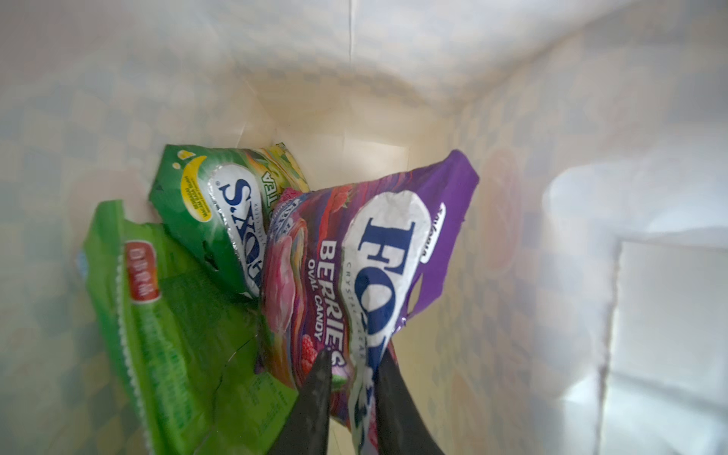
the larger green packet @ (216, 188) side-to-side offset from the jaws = left: 8.0 centimeters
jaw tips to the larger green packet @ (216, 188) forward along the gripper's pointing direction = 8.2 centimeters
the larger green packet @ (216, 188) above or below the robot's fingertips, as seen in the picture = above
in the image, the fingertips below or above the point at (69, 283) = below
